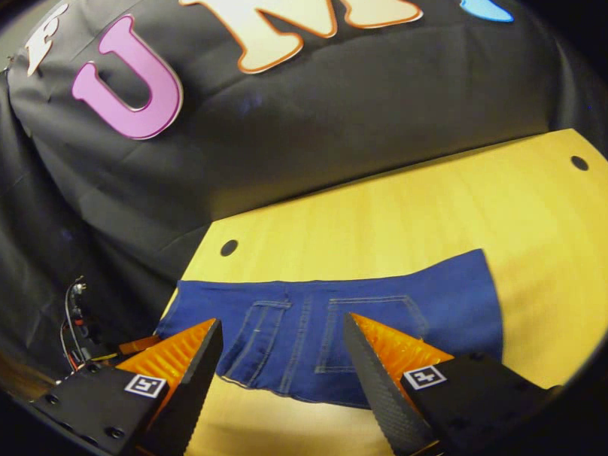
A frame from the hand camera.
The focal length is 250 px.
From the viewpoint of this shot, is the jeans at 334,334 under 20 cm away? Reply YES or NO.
NO.
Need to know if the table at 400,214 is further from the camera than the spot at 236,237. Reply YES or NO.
NO.
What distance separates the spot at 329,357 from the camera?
Around 25.6 cm.
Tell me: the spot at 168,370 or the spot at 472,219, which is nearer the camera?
The nearer one is the spot at 168,370.
